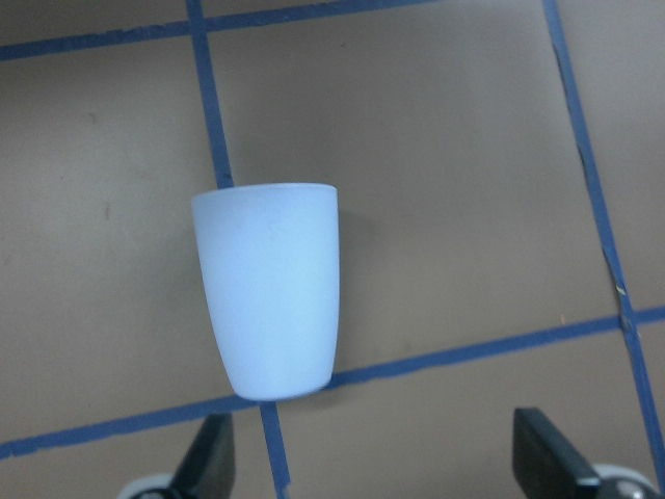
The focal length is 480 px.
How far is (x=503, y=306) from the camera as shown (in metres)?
0.315

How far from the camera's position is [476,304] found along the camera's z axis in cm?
31.3

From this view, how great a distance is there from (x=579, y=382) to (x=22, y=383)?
1.137ft

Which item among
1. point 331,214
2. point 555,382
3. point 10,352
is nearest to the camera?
point 331,214

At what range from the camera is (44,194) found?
298 millimetres

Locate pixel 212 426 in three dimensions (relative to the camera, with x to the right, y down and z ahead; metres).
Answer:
(-0.035, 0.050, 0.137)

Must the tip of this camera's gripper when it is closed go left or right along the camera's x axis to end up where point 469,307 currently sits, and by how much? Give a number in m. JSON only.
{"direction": "right", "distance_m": 0.075}

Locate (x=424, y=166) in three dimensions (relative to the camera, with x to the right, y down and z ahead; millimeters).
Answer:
(60, -56, 320)

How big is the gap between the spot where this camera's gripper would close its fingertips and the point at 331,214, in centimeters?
11.9

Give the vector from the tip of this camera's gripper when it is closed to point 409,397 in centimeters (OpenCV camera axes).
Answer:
(3.6, 3.4, 14.3)

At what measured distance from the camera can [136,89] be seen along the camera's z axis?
0.309 meters

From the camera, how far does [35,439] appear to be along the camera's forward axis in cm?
28.3

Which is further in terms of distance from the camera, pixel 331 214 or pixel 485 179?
pixel 485 179

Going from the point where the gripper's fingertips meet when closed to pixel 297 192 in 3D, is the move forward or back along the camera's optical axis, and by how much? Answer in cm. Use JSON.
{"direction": "forward", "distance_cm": 7.4}

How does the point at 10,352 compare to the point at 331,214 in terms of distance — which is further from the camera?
the point at 10,352

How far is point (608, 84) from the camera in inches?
13.25

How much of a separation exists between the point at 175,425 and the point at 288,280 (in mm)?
129

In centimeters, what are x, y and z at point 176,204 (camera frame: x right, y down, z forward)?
(-9.9, -3.0, 30.4)

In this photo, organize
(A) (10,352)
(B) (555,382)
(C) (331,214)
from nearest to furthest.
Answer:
(C) (331,214) < (A) (10,352) < (B) (555,382)

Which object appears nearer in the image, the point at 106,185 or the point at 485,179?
the point at 106,185

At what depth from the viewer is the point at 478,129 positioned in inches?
12.81

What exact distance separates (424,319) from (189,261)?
0.502 feet

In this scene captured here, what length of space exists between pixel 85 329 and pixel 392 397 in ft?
0.632

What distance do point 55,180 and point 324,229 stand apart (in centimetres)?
18.1

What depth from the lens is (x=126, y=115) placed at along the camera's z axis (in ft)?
1.008

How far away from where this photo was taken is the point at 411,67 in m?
0.326

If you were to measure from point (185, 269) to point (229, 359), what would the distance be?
0.246ft
